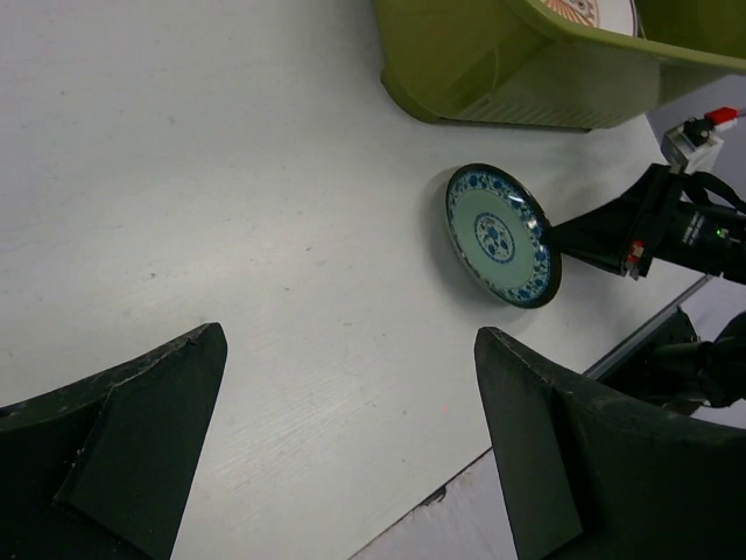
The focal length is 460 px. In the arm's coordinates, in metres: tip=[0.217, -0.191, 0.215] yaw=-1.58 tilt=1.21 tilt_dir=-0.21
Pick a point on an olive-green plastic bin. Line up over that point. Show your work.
Olive-green plastic bin: pixel (478, 61)
Going straight down, the gripper lands at: (225, 375)
Gap right in the image ≈ 0.149 m
Gap up in the image ≈ 0.237 m
Image right, in the arm's axes = (cos(yaw), sin(yaw)) = (cos(-1.58), sin(-1.58)) = (-0.009, -1.000)
Image up, in the arm's axes = (-sin(yaw), cos(yaw)) = (1.000, -0.009)
Move = gap right × image right + gap up × image up = 0.149 × (-0.009, -1.000) + 0.237 × (1.000, -0.009) = (0.236, -0.151) m
New position = tip + move = (0.217, -0.191) + (0.236, -0.151) = (0.453, -0.342) m
Distance to move = √(0.236² + (-0.151)²) = 0.280 m
Lined up before moving (within 0.02 m)? 0.280 ≥ 0.02, so no
